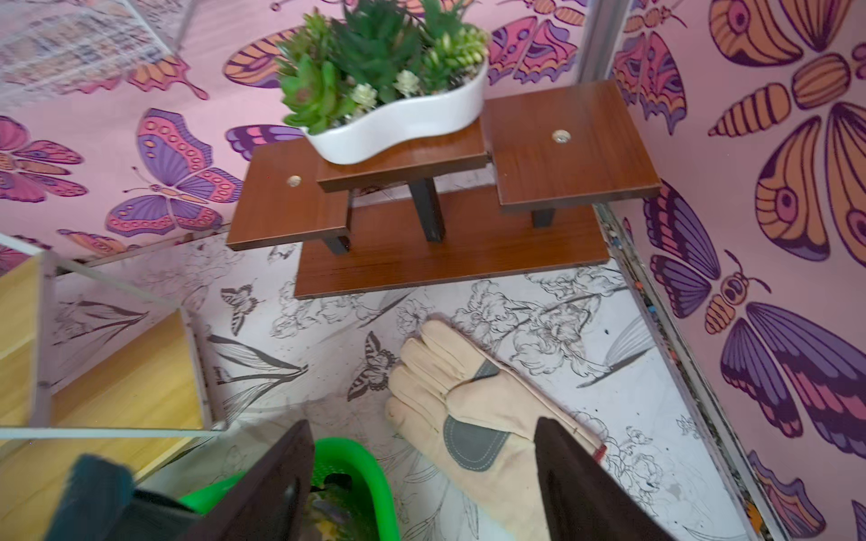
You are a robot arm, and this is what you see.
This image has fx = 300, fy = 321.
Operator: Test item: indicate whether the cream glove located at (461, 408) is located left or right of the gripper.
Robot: Right.
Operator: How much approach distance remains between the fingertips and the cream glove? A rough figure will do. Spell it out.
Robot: Nineteen centimetres.
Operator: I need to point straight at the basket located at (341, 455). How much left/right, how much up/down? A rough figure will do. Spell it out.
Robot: Left by nine centimetres; down by twenty-one centimetres.
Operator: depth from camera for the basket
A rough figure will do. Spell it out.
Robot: Thirty centimetres.
